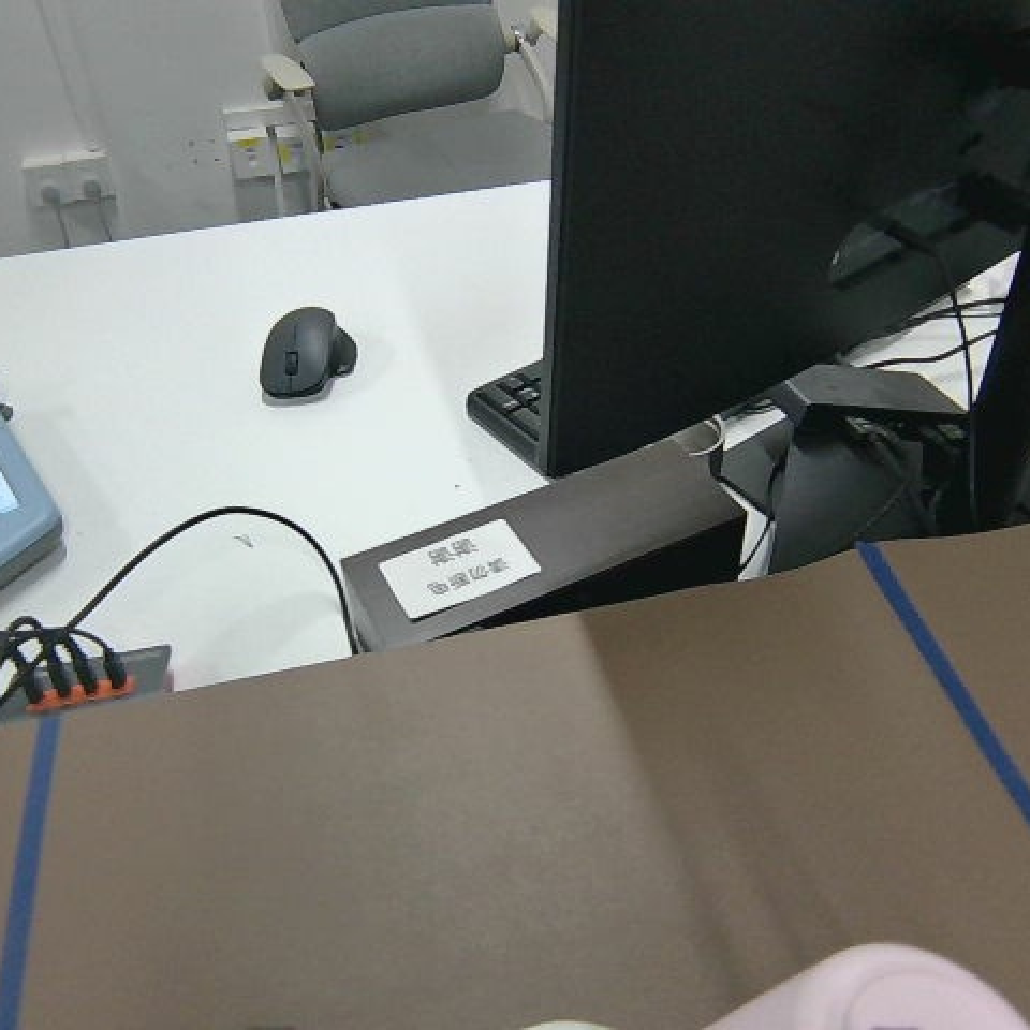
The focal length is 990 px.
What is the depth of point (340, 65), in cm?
189.3
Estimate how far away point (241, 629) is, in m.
0.621
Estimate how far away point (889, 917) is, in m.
0.364
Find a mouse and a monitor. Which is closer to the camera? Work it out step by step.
Mouse: pixel (310, 348), depth ≈ 79.7 cm
Monitor: pixel (782, 172), depth ≈ 44.6 cm
Comparison: 44.6 < 79.7
Closer: monitor
